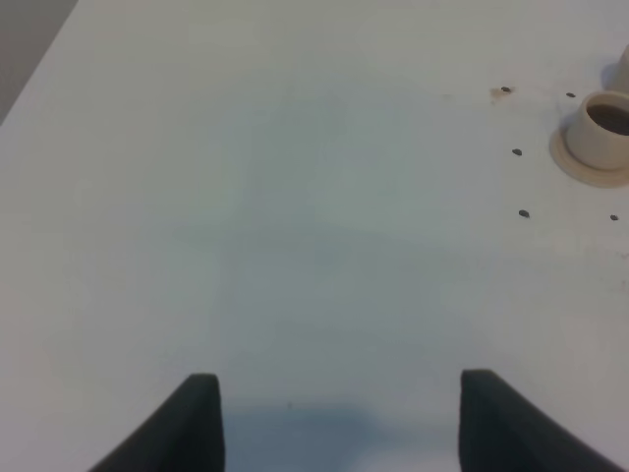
**For point (444, 183) and point (188, 328), how much farther from the camera is the first (cm)? No need to be exact. Tell me briefly.**
by 8cm

**Let me know the depth of point (605, 309). (Unit: cm) No need to be exact. Tell me briefly.**
About 39cm from the camera.

**What's the camera depth reading for point (218, 272) (cm)? No need to be exact. Answer in a sentence.**
I'd say 39cm.

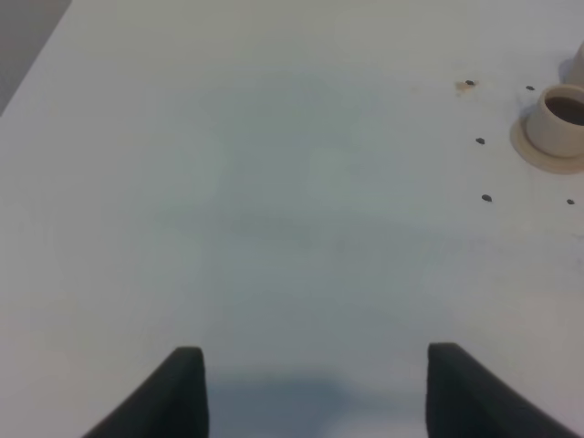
**For point (313, 39) and point (551, 317), how much farther from the camera is the first (cm)? No need to be exact. Tell me briefly.**
by 16cm

**Let me know the depth of point (304, 119). (Unit: cm) No need to be exact. Tell me briefly.**
About 47cm from the camera.

**What's the camera depth reading for point (475, 325) (cm)? No need to be exact. Answer in a sentence.**
I'd say 36cm.

